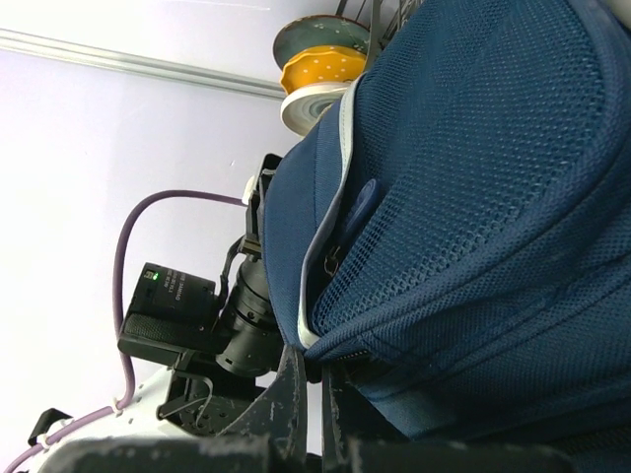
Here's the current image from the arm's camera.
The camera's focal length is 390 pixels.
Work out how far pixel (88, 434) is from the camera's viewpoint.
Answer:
About 38.5 centimetres
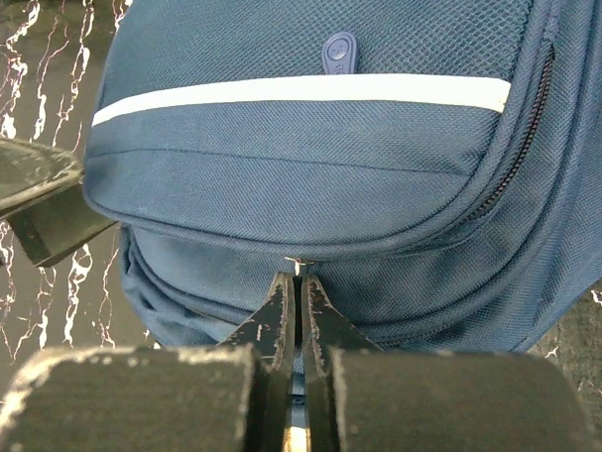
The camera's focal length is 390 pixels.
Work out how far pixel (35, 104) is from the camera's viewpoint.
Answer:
About 44.4 centimetres
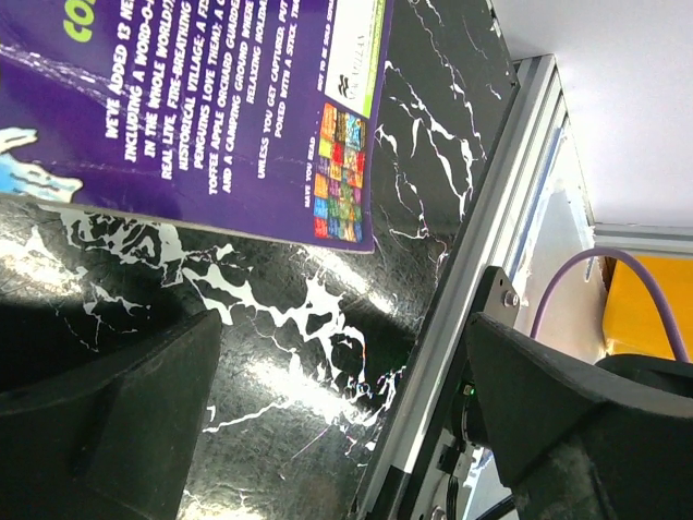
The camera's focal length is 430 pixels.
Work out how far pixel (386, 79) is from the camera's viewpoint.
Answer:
About 22.1 centimetres
